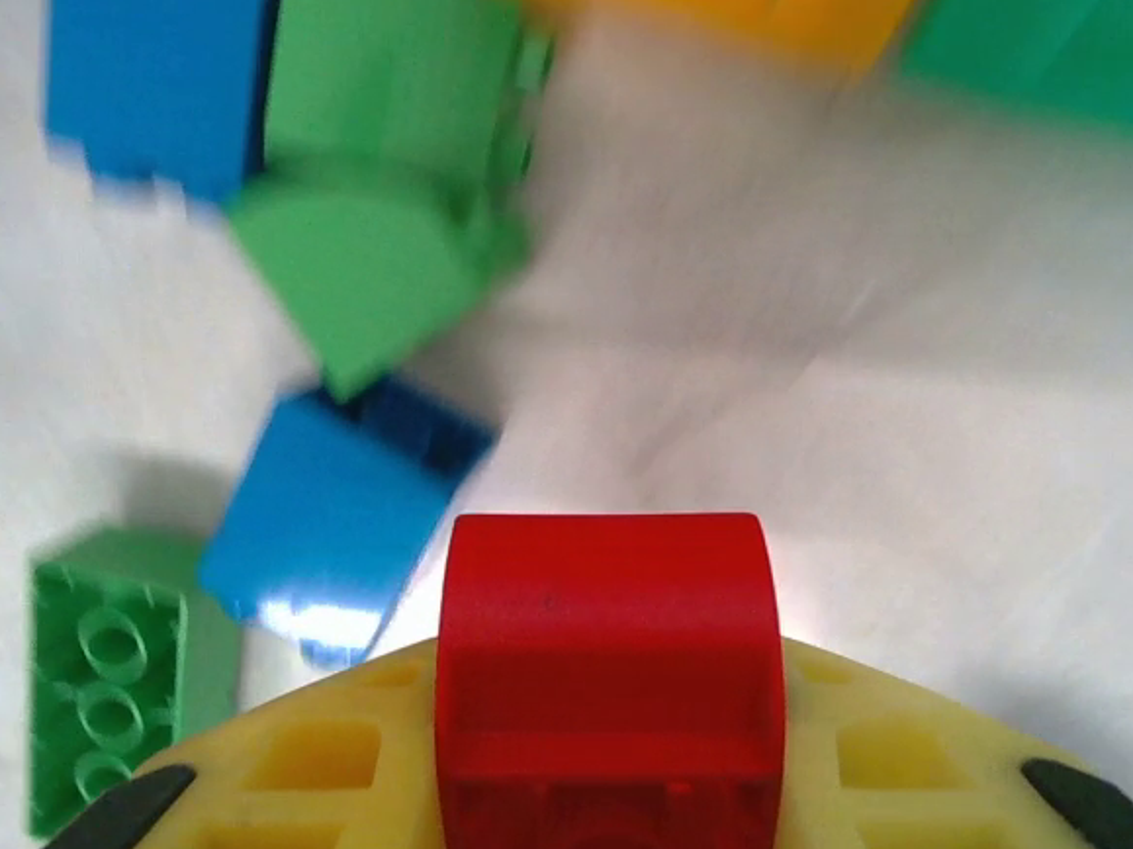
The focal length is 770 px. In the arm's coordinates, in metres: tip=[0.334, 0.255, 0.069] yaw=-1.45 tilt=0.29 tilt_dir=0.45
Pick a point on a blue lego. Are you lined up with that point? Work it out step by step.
Blue lego: pixel (163, 16)
Going straight down, the gripper lands at: (603, 681)
Error right in the image ≈ -0.063 m
Error up in the image ≈ 0.084 m
Image right, in the arm's axes = (cos(yaw), sin(yaw)) = (cos(-1.45), sin(-1.45)) = (0.121, -0.993)
Image up, in the arm's axes = (-sin(yaw), cos(yaw)) = (0.993, 0.121)
Move = error right × image right + error up × image up = -0.063 × (0.121, -0.993) + 0.084 × (0.993, 0.121) = (0.076, 0.073) m
Goal = tip + move = (0.334, 0.255) + (0.076, 0.073) = (0.410, 0.328) m
Distance to move = √(0.076² + 0.073²) = 0.105 m
Lined up (within 0.02 m)? 0.105 ≥ 0.02, so no
